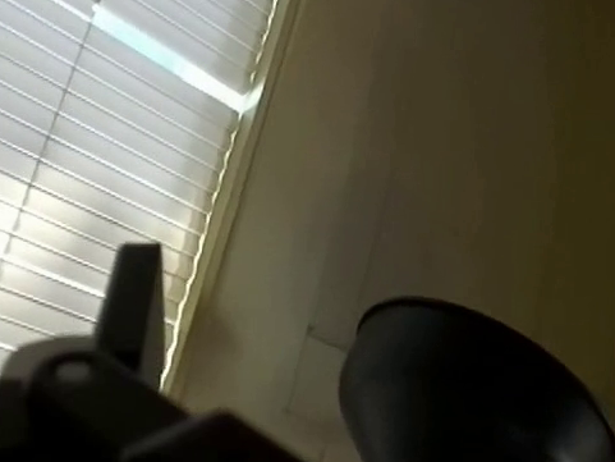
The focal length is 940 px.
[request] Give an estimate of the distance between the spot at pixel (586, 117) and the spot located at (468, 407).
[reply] about 72.9 cm
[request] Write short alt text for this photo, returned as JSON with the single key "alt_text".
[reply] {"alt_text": "Tilted view of a sunlit window with blinds beside a shadowy wall, with dark shapes in the foreground"}
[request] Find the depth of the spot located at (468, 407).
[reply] about 61.1 cm
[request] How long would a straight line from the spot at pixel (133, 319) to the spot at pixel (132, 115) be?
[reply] about 68.5 cm
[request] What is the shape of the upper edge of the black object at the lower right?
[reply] Smoothly curved and rounded
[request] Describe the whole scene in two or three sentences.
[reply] The view is tilted and shows a dim room with a plain wall and a bright window covered by white horizontal blinds. Dark, mostly silhouetted objects fill the bottom of the frame, including a smooth rounded one on the right and an angular one on the left.
